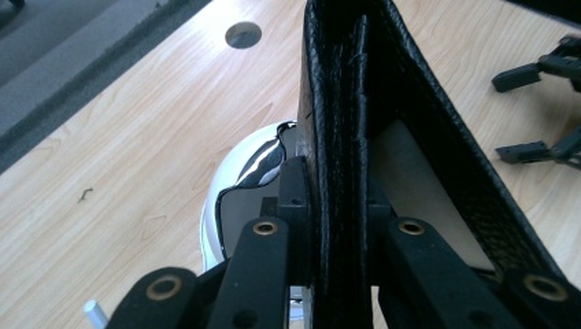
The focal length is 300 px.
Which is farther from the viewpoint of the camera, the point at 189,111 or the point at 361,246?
the point at 189,111

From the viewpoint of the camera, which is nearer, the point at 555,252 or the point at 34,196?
the point at 555,252

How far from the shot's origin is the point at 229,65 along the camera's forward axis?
37.6 centimetres

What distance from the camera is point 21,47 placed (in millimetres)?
1196

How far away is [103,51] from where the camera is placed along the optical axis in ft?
3.832

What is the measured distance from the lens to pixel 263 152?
19.3cm

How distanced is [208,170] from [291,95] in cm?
12.9

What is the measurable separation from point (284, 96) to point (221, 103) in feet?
0.247

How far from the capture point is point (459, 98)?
0.338m

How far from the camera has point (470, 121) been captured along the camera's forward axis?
0.325m

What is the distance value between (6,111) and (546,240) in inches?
60.27

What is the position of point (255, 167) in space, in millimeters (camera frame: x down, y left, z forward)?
(2, 22, 189)

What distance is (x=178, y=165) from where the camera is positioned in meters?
0.324

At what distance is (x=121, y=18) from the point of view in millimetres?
1233

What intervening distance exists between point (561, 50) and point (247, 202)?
13.55 inches

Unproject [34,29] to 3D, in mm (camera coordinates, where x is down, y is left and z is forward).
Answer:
(-563, 1065, 1231)

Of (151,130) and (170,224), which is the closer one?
(170,224)
